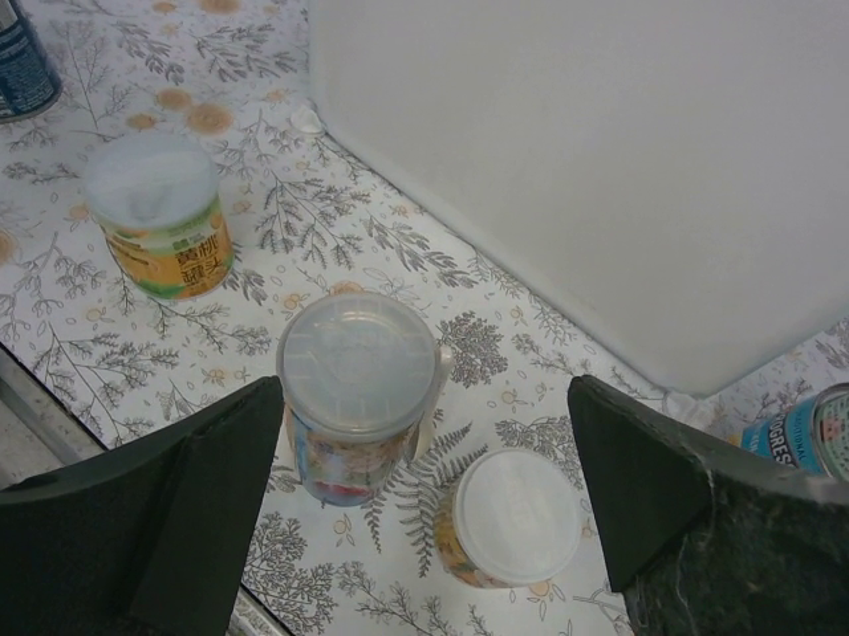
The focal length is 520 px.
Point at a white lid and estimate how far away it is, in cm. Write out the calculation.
Location: (518, 524)
Edge pixels: (496, 453), (536, 582)
Apparent size = √((536 − 496)² + (582 − 453)²) = 135 px
True size ≈ 6.3 cm
Depth = focal length × true size / apparent size = 520 × 6.3 / 135 = 24.3 cm
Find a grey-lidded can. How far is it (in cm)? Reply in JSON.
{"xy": [31, 85], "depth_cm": 41.0}
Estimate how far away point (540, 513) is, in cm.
25.8
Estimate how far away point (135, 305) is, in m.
0.358
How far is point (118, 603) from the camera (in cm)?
7.3
